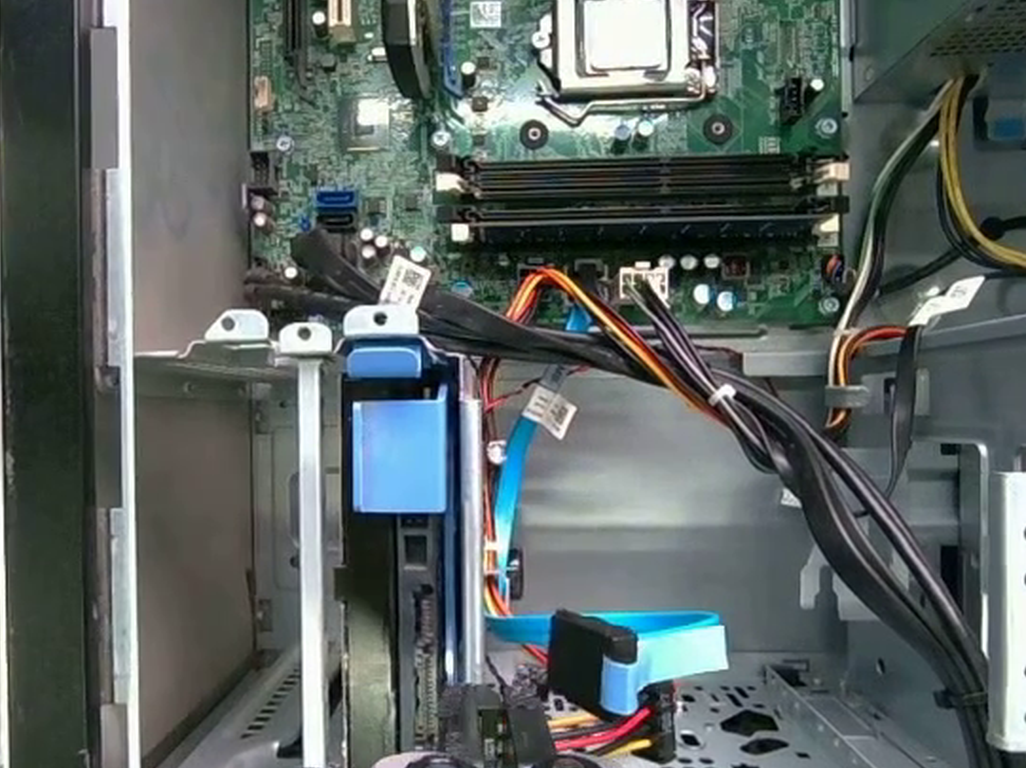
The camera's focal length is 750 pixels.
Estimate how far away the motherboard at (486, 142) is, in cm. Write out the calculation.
Physical size ≈ 24.3 cm
Endpoints: (251, 142), (841, 142)
Size in the image = 841 - 251 = 590 px
Depth = focal length * physical size / size in the image = 750 * 24.3 / 590 = 30.9 cm
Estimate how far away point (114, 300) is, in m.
0.167
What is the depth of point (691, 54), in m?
0.304
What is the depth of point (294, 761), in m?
0.210
